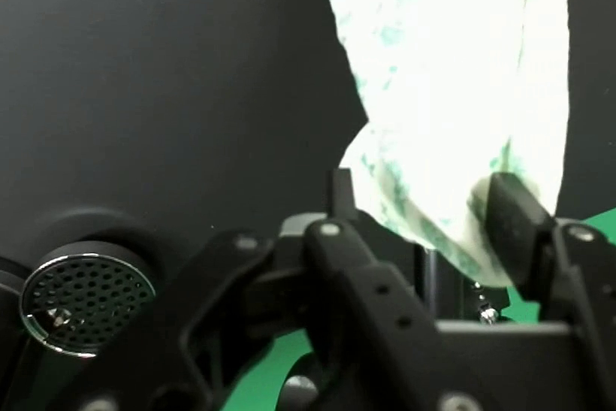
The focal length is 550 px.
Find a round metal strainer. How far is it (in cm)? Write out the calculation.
Pixel: (89, 288)
Edge pixels: (36, 339), (127, 250)
Size in the image = √((127 - 36)² + (339 - 250)²) = 127 px
Real size ≈ 9.2 cm
Depth = focal length × real size / size in the image = 550 × 9.2 / 127 = 39.8 cm
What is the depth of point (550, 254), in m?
0.123
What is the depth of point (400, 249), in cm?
45.4
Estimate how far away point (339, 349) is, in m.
0.104
